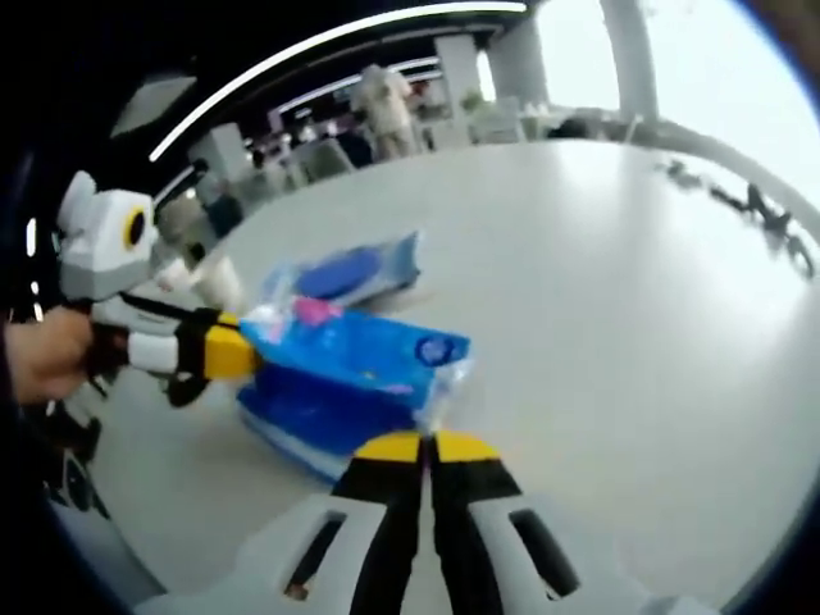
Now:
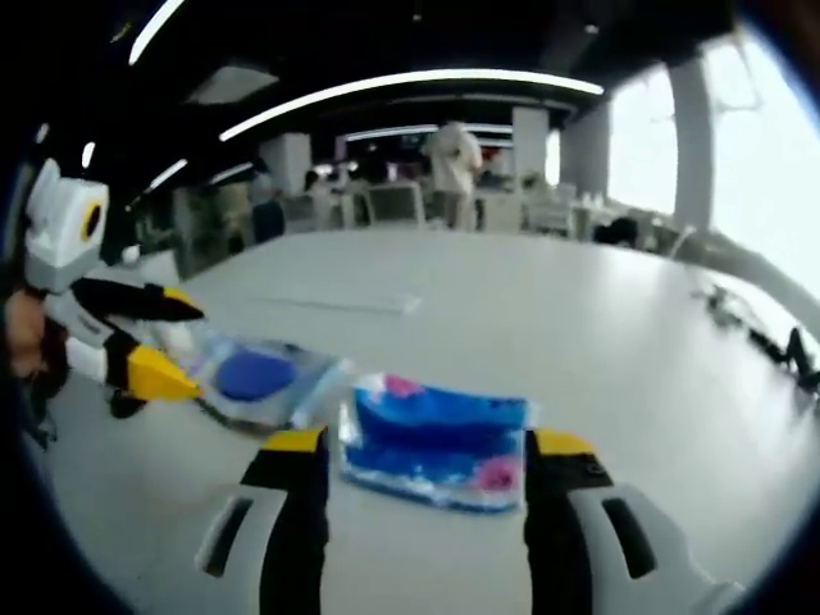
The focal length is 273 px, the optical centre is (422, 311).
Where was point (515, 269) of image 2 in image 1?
[499, 165]
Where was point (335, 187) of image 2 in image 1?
[281, 159]
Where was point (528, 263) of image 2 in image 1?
[507, 160]
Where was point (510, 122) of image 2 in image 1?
[434, 53]
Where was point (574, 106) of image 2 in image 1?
[498, 25]
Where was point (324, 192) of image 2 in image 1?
[274, 166]
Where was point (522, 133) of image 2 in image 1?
[449, 61]
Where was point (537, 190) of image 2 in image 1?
[478, 109]
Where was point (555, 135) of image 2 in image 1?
[483, 55]
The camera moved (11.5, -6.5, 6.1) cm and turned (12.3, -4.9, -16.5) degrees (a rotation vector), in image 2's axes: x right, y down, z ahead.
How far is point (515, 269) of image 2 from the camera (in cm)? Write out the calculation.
Same point in image 1: (499, 165)
Lens distortion: too large to triangulate
Estimated depth ≈ 54.4 cm
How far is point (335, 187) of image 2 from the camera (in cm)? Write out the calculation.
Same point in image 1: (281, 159)
Lens distortion: too large to triangulate
Estimated depth ≈ 305.4 cm
